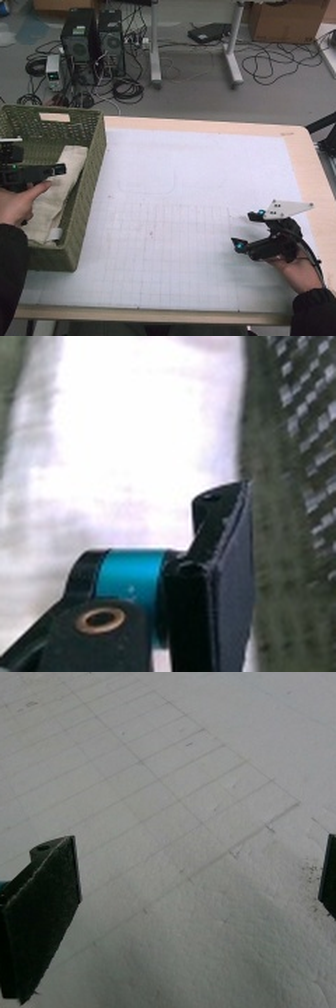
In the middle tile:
Between the folded cream towel at (115, 453) and the spot at (91, 625), the more distant from the lens is the folded cream towel at (115, 453).
Of the spot at (165, 620) and the spot at (334, 589), the shallower in depth is the spot at (165, 620).
From where the picture was taken, the spot at (271, 496) is about 22 centimetres away.
Measured from the camera, the spot at (87, 652) is 7 centimetres away.
